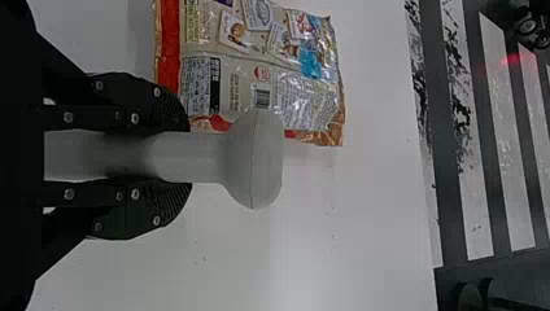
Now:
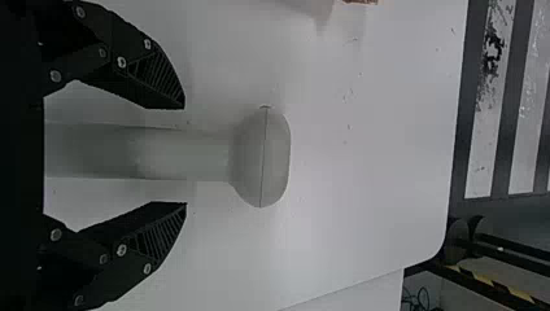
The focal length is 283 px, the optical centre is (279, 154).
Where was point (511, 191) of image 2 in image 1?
[514, 247]
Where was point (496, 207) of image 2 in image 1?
[503, 267]
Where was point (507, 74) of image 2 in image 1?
[480, 136]
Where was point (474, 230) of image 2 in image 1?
[486, 294]
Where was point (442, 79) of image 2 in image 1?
[407, 181]
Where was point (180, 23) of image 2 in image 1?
[197, 185]
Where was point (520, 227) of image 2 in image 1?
[535, 286]
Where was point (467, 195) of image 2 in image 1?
[470, 256]
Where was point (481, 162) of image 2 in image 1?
[476, 221]
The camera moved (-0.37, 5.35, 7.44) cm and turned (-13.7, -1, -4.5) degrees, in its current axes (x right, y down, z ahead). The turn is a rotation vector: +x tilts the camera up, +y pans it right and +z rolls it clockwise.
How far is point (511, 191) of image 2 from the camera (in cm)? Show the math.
Same point in image 1: (514, 247)
Lens distortion: small
Corrected for the turn = (514, 247) rotated by (13.7, 1, 4.5) degrees = (504, 194)
Parallax in x = 504 - 511 = -7 px, too small to triangulate
Estimated depth ~ 241.1 cm
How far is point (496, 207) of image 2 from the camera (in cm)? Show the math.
Same point in image 1: (503, 267)
Lens distortion: small
Corrected for the turn = (503, 267) rotated by (13.7, 1, 4.5) degrees = (489, 211)
Parallax in x = 489 - 496 = -7 px, too small to triangulate
Estimated depth ~ 227.8 cm
